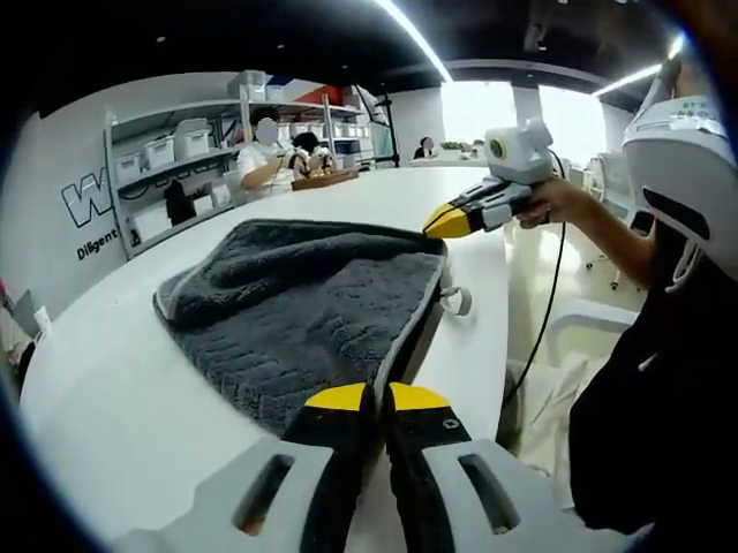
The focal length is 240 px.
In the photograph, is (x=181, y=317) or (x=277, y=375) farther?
(x=181, y=317)

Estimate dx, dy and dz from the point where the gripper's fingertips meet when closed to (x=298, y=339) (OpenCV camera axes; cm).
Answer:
(-5.0, -0.6, 3.8)

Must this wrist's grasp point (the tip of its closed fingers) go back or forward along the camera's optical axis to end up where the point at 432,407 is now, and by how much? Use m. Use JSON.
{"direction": "back", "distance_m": 0.040}

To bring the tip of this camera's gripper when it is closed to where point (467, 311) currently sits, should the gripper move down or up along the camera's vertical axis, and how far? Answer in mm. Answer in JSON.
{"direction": "up", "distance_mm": 25}

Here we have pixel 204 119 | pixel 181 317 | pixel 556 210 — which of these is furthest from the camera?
pixel 204 119

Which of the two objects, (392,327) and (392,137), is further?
(392,137)

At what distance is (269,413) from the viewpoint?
0.364 ft

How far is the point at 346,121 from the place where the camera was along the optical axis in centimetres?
421.5

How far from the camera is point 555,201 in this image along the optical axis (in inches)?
8.93

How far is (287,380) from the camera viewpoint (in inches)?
5.07

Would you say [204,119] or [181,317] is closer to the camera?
[181,317]

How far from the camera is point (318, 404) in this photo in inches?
3.41

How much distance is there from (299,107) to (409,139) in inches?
133.47

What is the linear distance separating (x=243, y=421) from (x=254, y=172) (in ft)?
4.694

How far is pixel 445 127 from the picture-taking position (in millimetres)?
4840

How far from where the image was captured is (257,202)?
110.4cm

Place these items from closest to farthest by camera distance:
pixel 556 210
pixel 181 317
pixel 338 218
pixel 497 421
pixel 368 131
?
pixel 497 421
pixel 181 317
pixel 556 210
pixel 338 218
pixel 368 131

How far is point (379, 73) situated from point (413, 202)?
16.648 ft

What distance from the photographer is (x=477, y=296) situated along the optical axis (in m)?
0.203

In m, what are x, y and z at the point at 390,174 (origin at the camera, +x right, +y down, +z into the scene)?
(0.096, -0.575, 1.290)

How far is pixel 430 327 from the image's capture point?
176 mm

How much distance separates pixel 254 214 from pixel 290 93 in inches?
151.61

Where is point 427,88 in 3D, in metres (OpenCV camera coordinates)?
(1.301, -4.542, 4.479)

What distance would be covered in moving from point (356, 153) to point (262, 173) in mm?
3531

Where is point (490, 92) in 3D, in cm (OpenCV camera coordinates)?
(272.7, -427.2, 396.3)

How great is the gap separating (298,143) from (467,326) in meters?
2.226

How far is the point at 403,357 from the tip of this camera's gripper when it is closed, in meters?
0.027
